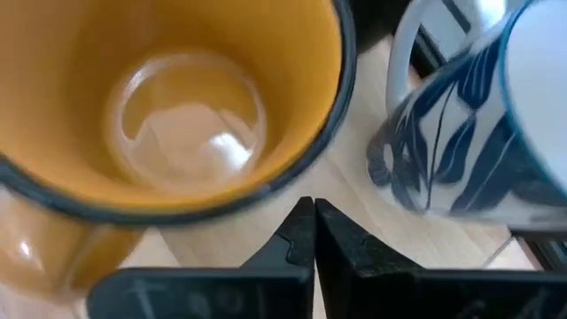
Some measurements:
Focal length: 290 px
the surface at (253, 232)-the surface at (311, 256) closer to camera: The surface at (311, 256)
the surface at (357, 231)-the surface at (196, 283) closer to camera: The surface at (196, 283)
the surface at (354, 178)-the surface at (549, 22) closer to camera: The surface at (549, 22)
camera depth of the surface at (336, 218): 3.3 in
